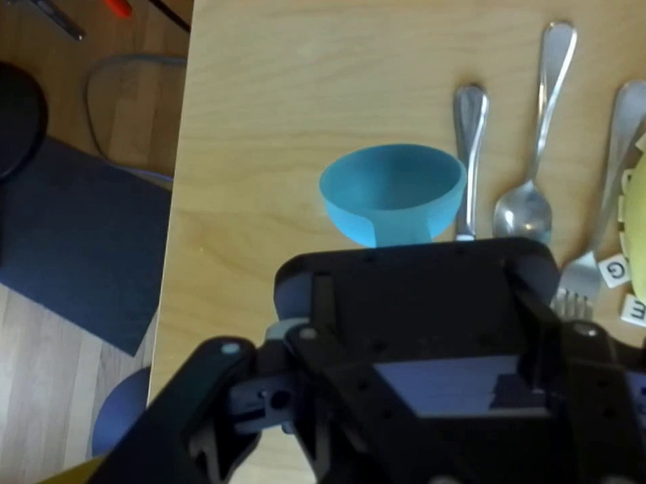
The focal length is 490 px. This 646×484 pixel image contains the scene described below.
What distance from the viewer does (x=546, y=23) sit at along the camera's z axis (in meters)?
0.381

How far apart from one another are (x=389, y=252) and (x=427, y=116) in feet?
0.815

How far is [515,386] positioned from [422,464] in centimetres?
7.4

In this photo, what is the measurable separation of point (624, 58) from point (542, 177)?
0.355ft

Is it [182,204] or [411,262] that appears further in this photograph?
[182,204]

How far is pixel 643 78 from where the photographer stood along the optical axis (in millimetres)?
363

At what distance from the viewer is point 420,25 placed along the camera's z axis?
39.7cm

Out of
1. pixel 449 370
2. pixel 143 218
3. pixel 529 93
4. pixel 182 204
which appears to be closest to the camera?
pixel 449 370

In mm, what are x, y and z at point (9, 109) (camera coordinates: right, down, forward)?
(-811, -344, 1290)

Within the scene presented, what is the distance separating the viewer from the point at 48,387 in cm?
124.5

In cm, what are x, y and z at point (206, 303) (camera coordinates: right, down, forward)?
(-9.3, 4.9, 39.5)

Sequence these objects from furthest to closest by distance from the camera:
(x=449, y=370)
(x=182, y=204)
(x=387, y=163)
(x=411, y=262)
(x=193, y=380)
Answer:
(x=182, y=204) > (x=387, y=163) > (x=411, y=262) > (x=449, y=370) > (x=193, y=380)

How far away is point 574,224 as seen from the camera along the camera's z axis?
357 mm

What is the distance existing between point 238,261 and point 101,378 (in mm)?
1005

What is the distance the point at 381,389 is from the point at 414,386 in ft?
0.149

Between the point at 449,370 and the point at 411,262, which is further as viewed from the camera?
the point at 411,262

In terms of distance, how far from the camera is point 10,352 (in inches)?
50.25

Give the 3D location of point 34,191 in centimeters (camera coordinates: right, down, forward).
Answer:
(-74.9, -13.2, 129.2)

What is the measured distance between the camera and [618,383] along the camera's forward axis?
0.095 meters

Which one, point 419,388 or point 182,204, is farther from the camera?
point 182,204

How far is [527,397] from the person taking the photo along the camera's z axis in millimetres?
136

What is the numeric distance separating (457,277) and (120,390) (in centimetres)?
120.7

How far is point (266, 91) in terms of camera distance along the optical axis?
412 mm
